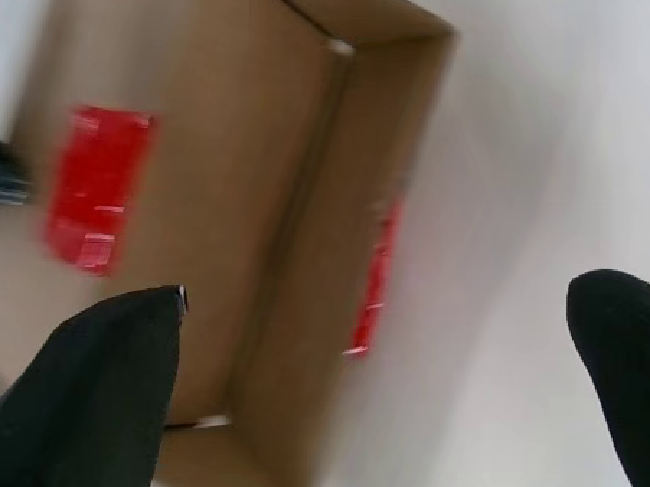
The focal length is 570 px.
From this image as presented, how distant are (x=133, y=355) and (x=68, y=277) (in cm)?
9.9

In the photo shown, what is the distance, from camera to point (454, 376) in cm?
15.9

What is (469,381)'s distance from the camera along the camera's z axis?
0.512ft

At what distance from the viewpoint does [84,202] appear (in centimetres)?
16.4

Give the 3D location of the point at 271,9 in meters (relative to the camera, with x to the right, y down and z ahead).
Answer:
(-0.016, -0.070, 0.172)

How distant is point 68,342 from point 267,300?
0.419ft

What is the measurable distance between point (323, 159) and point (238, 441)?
0.331 feet

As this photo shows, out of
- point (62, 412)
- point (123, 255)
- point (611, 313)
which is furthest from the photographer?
point (123, 255)

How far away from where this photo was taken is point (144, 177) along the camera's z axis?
156mm

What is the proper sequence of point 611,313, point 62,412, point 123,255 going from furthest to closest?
point 123,255, point 611,313, point 62,412

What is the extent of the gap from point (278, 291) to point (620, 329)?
0.130 meters

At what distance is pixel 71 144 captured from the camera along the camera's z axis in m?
0.173

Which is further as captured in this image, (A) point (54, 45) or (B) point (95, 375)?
(A) point (54, 45)

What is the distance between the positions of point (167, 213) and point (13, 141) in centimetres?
7.4

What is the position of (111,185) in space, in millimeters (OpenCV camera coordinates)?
(-59, -16, 158)

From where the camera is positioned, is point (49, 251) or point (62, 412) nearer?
point (62, 412)

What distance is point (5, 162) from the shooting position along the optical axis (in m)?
0.189

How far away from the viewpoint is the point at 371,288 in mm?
171

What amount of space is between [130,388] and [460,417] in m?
0.106

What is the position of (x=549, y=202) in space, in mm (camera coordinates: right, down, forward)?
(61, -11, 152)

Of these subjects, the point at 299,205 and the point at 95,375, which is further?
the point at 299,205

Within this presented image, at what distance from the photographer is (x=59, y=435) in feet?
0.193

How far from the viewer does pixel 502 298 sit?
6.09 inches
